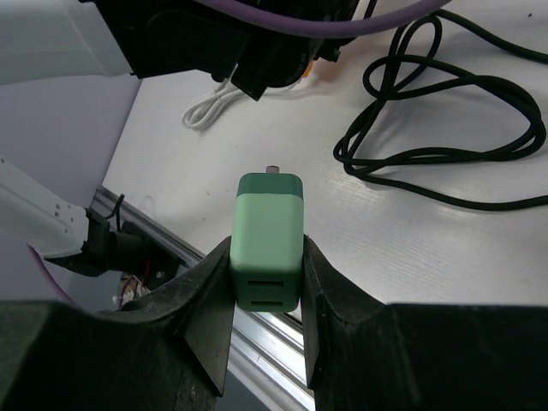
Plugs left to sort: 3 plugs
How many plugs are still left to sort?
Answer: There are 3 plugs left to sort.
Estimate the distance from the camera to the green charger block at <268, 235>. Use inches. Number only.
Answer: 4.8
How broad is the green charger block at <268, 235> in inches? Number only.
Answer: 1.0
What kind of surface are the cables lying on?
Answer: They are lying on a white tabletop with a metal rail along its edge.
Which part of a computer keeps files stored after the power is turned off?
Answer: The storage drive
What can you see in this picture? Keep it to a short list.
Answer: Green block, gripper fingers, black cord, white cable, robot arm parts, table
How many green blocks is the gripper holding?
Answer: The gripper is holding one green block.
